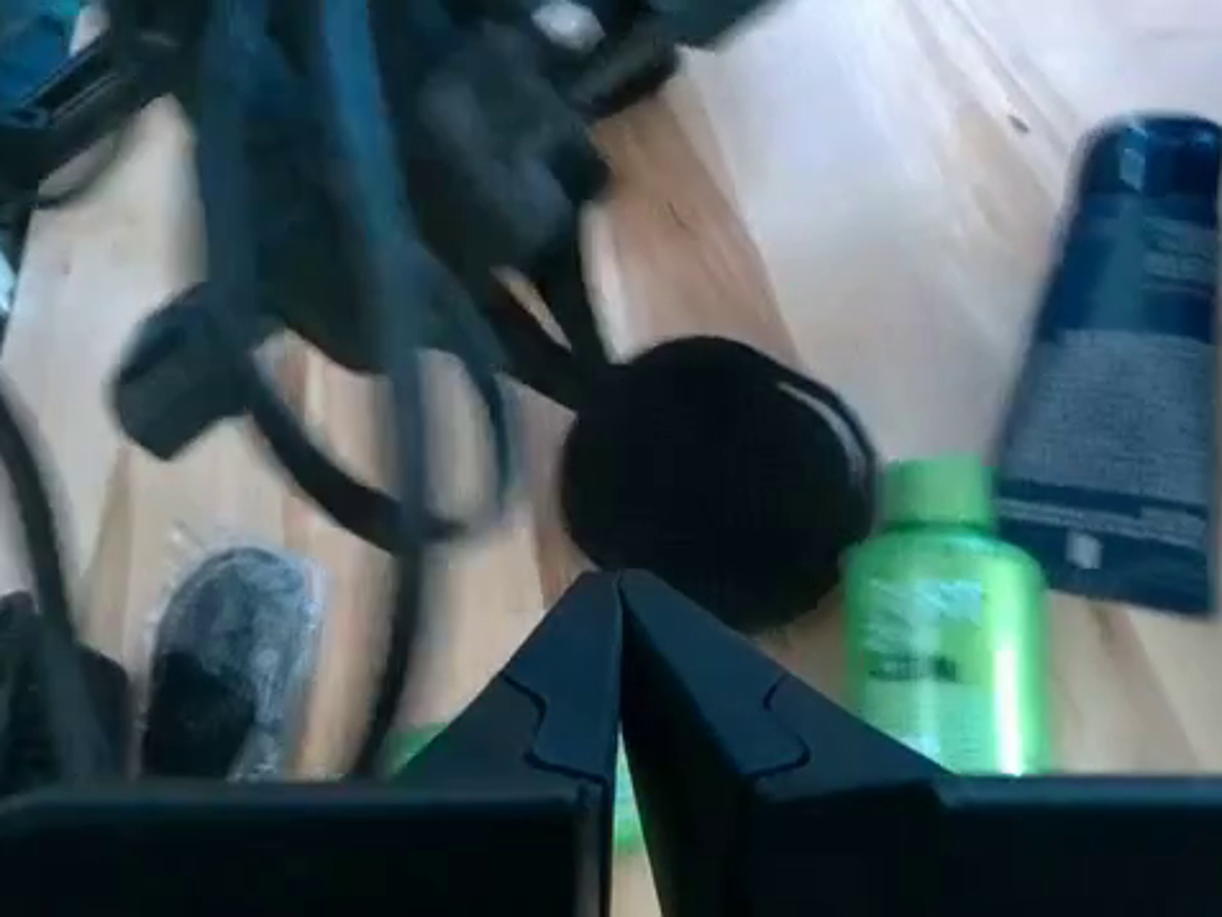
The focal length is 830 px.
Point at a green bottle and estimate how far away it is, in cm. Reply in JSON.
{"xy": [941, 610], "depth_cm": 16.0}
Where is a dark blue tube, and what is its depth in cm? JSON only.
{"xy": [1120, 354], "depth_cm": 17.4}
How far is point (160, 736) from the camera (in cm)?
27.2
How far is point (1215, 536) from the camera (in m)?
0.164
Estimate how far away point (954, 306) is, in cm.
21.0
